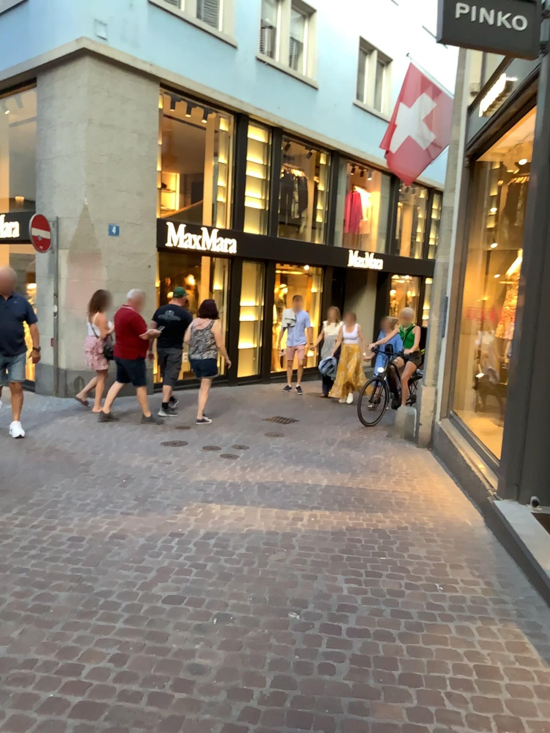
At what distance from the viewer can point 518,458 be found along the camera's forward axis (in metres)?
4.03

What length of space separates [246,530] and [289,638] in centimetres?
134

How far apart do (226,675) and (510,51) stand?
149 inches

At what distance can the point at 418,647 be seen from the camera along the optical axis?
2.52 m

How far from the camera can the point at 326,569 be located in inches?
130

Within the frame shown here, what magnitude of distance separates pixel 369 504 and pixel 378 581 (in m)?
1.38

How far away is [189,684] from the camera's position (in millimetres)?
2211

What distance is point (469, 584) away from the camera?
10.4 ft

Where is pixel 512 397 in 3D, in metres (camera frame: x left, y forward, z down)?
(-1.60, 4.11, 0.27)

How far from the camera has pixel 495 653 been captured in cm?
251

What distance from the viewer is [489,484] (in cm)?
455

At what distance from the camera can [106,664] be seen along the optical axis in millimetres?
2305

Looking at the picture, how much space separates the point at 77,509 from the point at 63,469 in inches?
38.8

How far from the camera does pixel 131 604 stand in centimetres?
279

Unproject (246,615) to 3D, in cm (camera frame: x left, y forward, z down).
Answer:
(12, 273, 115)

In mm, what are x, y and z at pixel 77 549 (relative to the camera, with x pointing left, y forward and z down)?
(1088, 3398, 1060)
